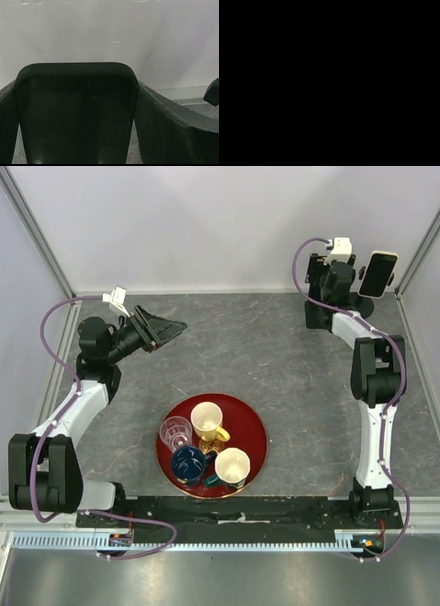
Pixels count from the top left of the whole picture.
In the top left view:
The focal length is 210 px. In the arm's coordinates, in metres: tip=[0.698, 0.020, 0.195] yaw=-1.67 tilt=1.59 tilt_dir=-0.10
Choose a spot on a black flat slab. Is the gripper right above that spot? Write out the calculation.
Black flat slab: pixel (76, 131)
Spot straight below the gripper: (77, 85)
Error right in the picture ≈ 0.000 m
Error up in the picture ≈ -0.027 m
Picture right, in the arm's axes = (cos(yaw), sin(yaw)) = (cos(-1.67), sin(-1.67)) = (-0.099, -0.995)
Picture up, in the arm's axes = (-sin(yaw), cos(yaw)) = (0.995, -0.099)
Move = error right × picture right + error up × picture up = 0.000 × (-0.099, -0.995) + (-0.027) × (0.995, -0.099) = (-0.027, 0.003) m
Goal = tip + move = (0.698, 0.020) + (-0.027, 0.003) = (0.671, 0.023) m
Distance to move = √((-0.027)² + 0.003²) = 0.027 m
Lined up (within 0.02 m)? 0.027 ≥ 0.02, so no
